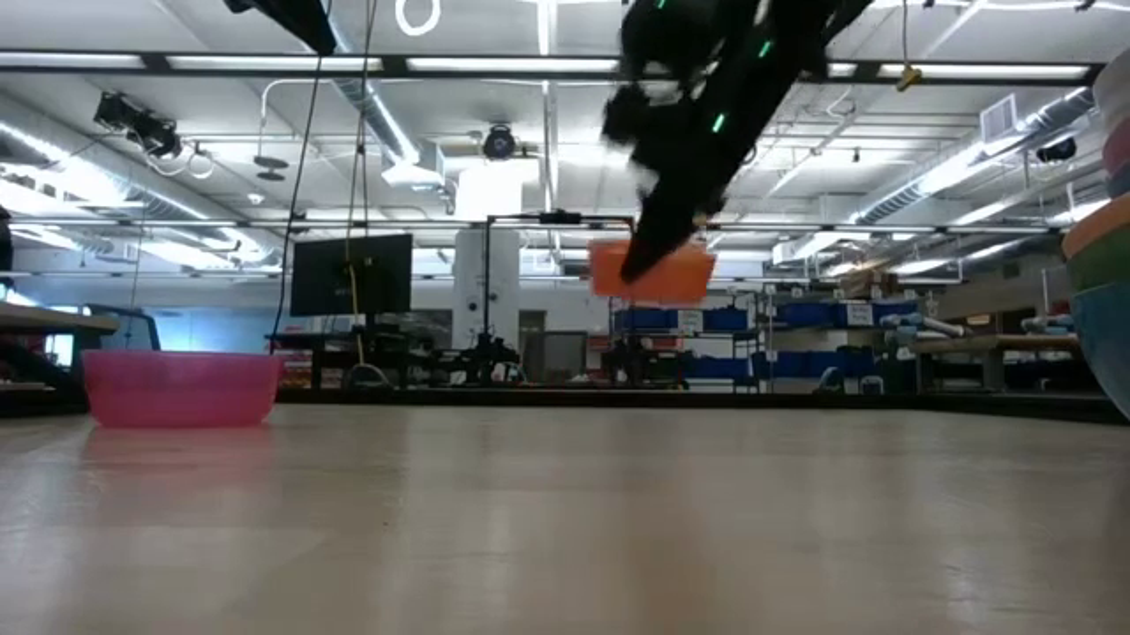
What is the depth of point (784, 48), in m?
0.408
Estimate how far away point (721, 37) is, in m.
0.438
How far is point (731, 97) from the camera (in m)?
0.417
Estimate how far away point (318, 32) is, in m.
0.451
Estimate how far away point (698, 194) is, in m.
0.367
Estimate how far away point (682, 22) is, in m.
0.424
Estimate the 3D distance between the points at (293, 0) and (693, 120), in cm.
31.4
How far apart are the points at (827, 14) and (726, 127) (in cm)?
10.1
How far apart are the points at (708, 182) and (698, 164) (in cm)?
1.4
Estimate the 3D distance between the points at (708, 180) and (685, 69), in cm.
13.4
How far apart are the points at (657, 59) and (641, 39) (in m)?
0.019
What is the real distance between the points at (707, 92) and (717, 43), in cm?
4.3
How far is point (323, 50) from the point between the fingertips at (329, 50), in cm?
0.8
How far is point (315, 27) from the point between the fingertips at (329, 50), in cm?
2.2
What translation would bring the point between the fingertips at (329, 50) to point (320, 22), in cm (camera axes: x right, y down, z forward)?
0.1, -1.3, -2.0
